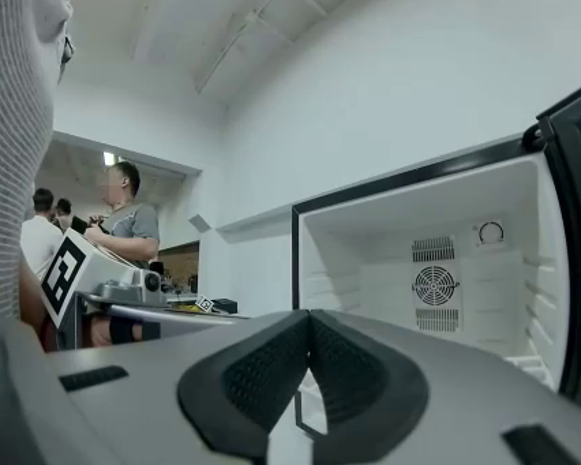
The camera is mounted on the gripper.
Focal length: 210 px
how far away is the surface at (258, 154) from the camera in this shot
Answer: 1.7 m
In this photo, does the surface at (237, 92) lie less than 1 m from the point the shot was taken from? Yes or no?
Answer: no
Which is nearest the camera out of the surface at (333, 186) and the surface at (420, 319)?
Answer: the surface at (420, 319)
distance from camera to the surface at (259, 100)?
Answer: 1.8 m
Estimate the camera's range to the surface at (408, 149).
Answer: 0.8 m
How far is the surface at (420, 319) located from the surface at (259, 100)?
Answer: 2.2 m
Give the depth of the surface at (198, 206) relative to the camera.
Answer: 2.2 m
